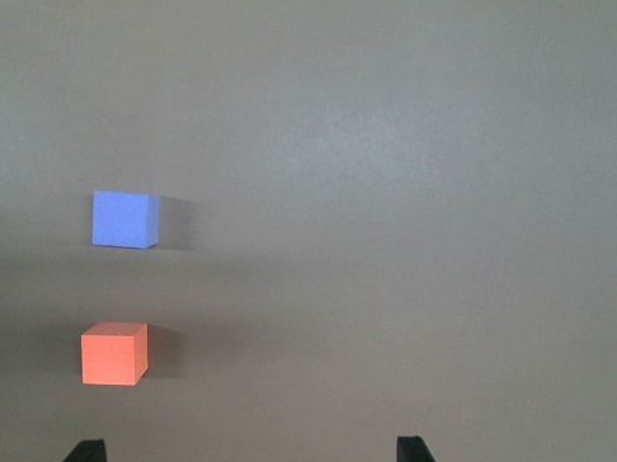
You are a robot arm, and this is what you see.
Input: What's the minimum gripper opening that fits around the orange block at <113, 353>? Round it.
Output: 8 cm
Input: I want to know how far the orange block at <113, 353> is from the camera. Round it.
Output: 57 cm
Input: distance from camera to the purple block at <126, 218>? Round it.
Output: 55 cm
